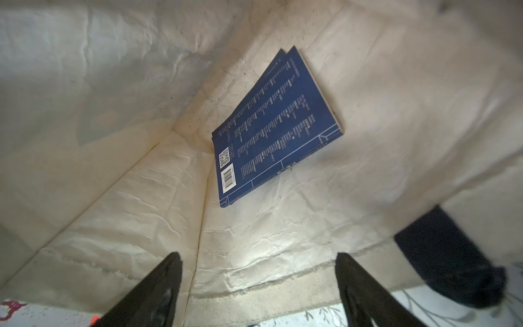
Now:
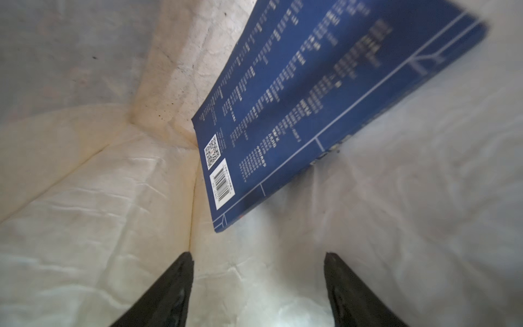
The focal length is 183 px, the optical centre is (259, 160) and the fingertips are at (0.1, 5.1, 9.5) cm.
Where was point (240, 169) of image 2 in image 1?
[241, 170]
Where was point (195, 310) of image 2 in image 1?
[205, 246]
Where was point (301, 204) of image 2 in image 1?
[271, 194]
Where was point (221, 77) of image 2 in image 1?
[236, 111]
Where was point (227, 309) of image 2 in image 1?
[223, 248]
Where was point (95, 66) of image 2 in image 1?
[169, 101]
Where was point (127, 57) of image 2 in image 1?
[186, 96]
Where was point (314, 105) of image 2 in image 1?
[282, 144]
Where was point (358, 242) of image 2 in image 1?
[292, 212]
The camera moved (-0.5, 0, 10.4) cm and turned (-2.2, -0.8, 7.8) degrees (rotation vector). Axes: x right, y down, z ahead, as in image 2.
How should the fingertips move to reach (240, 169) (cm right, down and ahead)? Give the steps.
Same point in image 1: (241, 170)
Lens distortion: small
With the camera's turn undone = (241, 170) rotated by (2.2, 0.8, -7.8) degrees = (245, 165)
Parallax in x = 245 - 240 = 5 px, too small to triangulate
Estimated depth ≈ 14.0 cm
Right of the camera = (x - centre x) · depth / focal length = (240 - 259) · 14.0 / 183 = -1.5 cm
Down from the camera = (y - centre y) · depth / focal length = (169 - 160) · 14.0 / 183 = 0.7 cm
From the fingertips = (right, down, depth) - fingertips = (-1.5, 0.7, 14.0) - (0.1, 5.1, 9.5) = (-1.6, -4.4, 4.5) cm
Would closing now pinch that exact spot? no
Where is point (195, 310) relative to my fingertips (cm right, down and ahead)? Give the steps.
Same point in image 1: (205, 246)
Lens distortion: small
With the camera's turn undone = (205, 246) rotated by (2.2, 0.8, -7.8) degrees = (220, 243)
Parallax in y = 243 - 310 = -67 px
Pixels from centre = 243 - 160 = 83 px
Depth = (focal length · move down - pixels from centre · move ahead) / parallax = (183 · 0 - 83 · 10.4) / (-67) = (0 - 863.2) / (-67) = -863.2 / (-67) = 12.9 cm
Right of the camera ≈ -4.5 cm
Down from the camera ≈ 9.9 cm
From the fingertips = (right, down, depth) - fingertips = (-4.5, 9.9, 12.9) - (0.1, 5.1, 9.5) = (-4.6, 4.8, 3.4) cm
Would closing now pinch that exact spot? no
